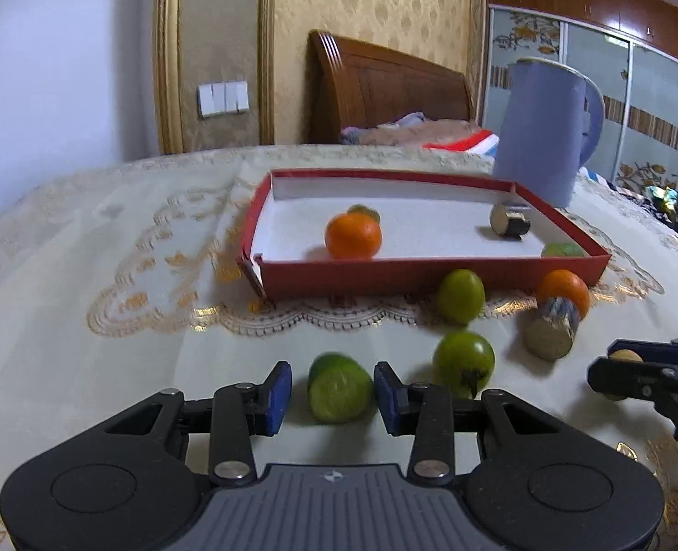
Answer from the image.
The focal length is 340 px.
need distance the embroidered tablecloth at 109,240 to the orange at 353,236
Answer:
247 mm
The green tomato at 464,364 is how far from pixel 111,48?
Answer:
Looks like 1009 mm.
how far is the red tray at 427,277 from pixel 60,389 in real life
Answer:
About 244 mm.
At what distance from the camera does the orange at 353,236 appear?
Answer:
250 mm or so.
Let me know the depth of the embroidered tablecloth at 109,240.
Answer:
Its depth is about 289 mm.
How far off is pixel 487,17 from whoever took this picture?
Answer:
Around 2615 mm.
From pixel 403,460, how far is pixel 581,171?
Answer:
Estimated: 2283 mm.
